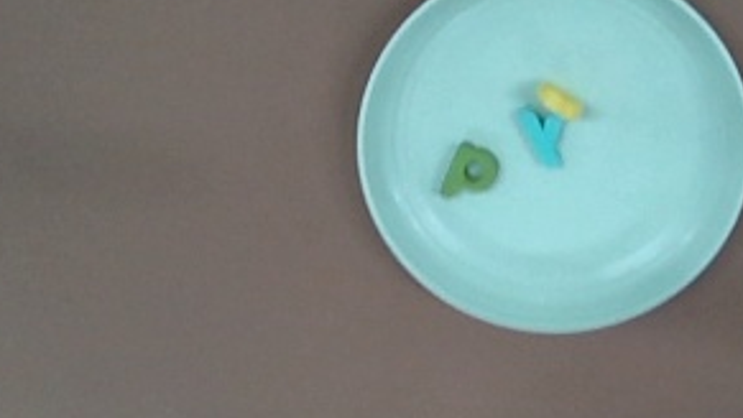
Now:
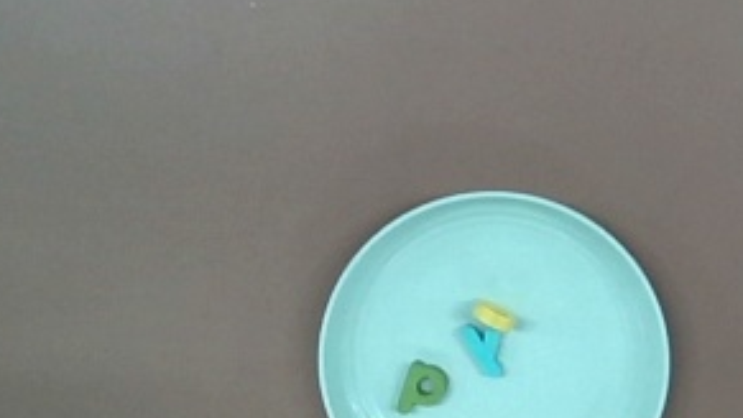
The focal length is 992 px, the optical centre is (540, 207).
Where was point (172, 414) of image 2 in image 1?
[187, 176]
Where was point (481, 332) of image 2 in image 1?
[542, 117]
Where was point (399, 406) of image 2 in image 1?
[442, 190]
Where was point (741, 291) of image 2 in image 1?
out of view
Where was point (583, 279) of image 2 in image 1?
[666, 67]
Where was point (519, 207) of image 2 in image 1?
out of view
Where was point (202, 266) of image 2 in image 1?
[226, 12]
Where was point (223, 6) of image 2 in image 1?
out of view
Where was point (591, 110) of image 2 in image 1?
out of view
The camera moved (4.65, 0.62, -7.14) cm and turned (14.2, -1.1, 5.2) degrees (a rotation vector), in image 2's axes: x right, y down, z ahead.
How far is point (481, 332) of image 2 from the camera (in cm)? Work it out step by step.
In image 1: (542, 117)
Lens distortion: small
Corrected for the turn = (542, 117) rotated by (-14.2, 1.1, -5.2) degrees = (564, 363)
Disparity in x = 564 - 481 = 83 px
Pixels from centre = 564 - 540 = 24 px
Depth = (focal length × move right - pixels from centre × move ahead) / disparity = (992 × 4.65 - 24 × (-7.14)) / 83 = (4612.8 - (-171.36)) / 83 = 4784.16 / 83 = 57.6 cm
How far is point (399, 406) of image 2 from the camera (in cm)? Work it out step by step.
In image 1: (442, 190)
Lens distortion: small
Corrected for the turn = (442, 190) rotated by (-14.2, 1.1, -5.2) degrees = (469, 448)
Disparity in x = 469 - 399 = 70 px
Pixels from centre = 469 - 540 = -71 px
Depth = (focal length × move right - pixels from centre × move ahead) / disparity = (992 × 4.65 - (-71) × (-7.14)) / 70 = (4612.8 - 506.94) / 70 = 4105.86 / 70 = 58.7 cm
